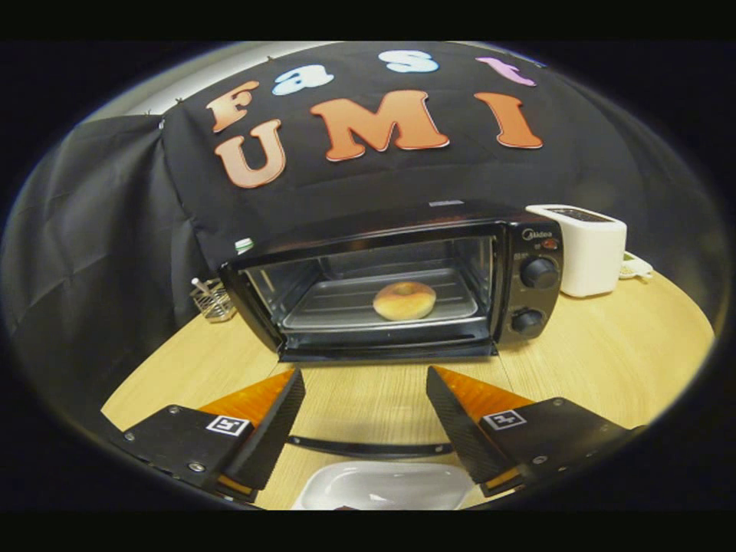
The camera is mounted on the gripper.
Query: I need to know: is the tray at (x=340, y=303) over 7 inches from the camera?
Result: Yes.
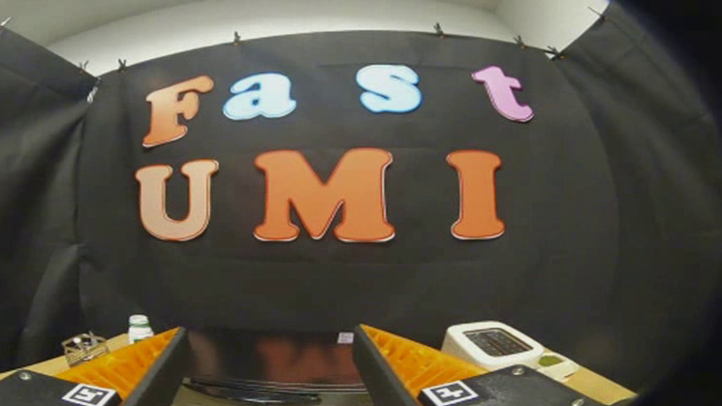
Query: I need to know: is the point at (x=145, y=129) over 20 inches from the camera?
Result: Yes.
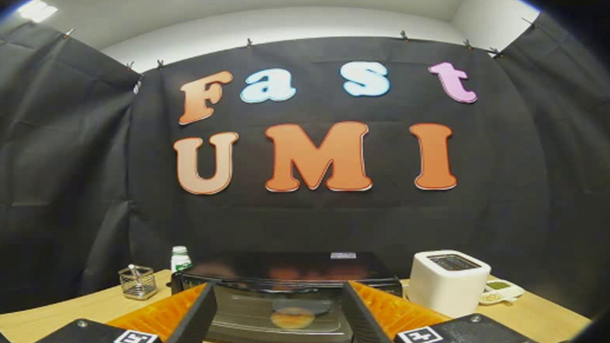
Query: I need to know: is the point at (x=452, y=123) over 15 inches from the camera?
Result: Yes.
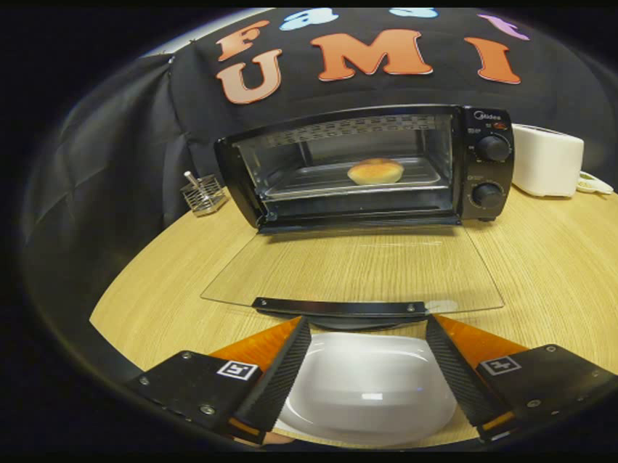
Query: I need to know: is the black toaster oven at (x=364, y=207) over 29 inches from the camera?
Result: No.
